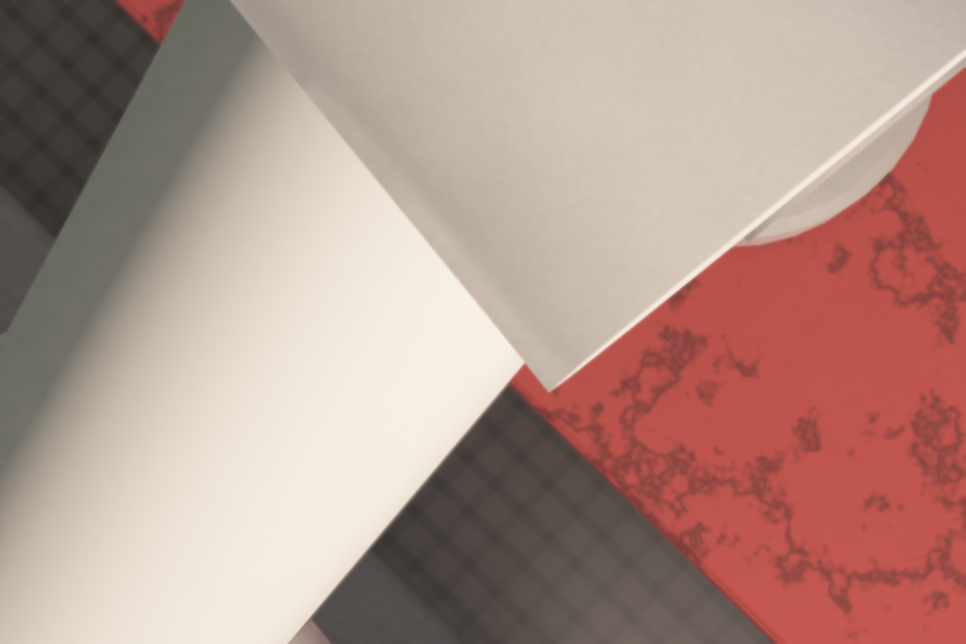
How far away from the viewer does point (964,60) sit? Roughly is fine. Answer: It's roughly 612 millimetres from the lens.
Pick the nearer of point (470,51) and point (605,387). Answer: The closer one is point (470,51).
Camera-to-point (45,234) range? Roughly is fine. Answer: 1572 millimetres or so.
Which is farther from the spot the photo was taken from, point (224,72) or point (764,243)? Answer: I think point (764,243).
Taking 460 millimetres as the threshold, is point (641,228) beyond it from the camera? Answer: no
